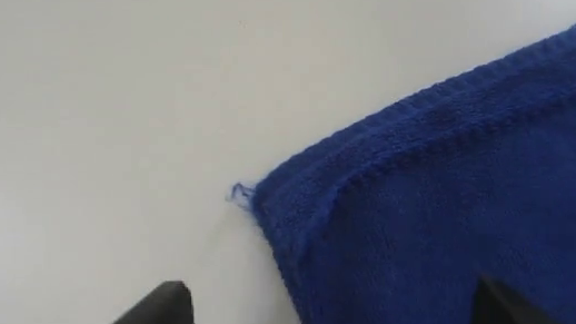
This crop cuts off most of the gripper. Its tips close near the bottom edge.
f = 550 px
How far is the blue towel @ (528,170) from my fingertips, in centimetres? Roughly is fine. 7
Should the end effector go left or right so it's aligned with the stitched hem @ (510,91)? right
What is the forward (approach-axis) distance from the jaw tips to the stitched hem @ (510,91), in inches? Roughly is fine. 2
